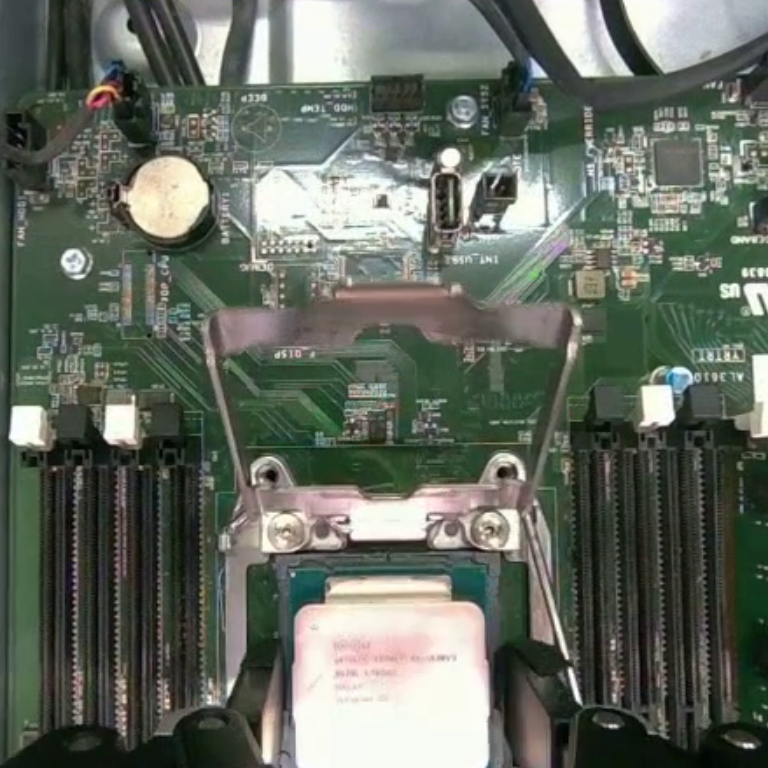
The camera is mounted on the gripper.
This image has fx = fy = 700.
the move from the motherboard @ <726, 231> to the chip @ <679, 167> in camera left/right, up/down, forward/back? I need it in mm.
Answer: left: 11 millimeters / up: 16 millimeters / forward: 1 millimeter
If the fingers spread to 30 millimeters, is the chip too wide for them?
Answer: no
